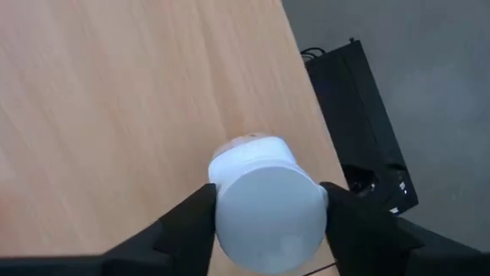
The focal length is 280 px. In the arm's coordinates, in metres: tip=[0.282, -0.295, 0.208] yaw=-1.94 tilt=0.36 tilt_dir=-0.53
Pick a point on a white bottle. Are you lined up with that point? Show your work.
White bottle: at (269, 199)
Where the gripper would land: (268, 201)
Error right in the image: about -0.003 m
Error up in the image: about 0.003 m
Image right, in the arm's axes = (cos(yaw), sin(yaw)) = (cos(-1.94), sin(-1.94)) = (-0.361, -0.933)
Image up, in the arm's axes = (-sin(yaw), cos(yaw)) = (0.933, -0.361)
Move = error right * image right + error up * image up = -0.003 * (-0.361, -0.933) + 0.003 * (0.933, -0.361) = (0.004, 0.002) m
New position = tip + move = (0.282, -0.295) + (0.004, 0.002) = (0.286, -0.293) m
Distance to move = sqrt(0.004^2 + 0.002^2) = 0.004 m
Lined up (within 0.02 m)? 0.004 < 0.02, so yes
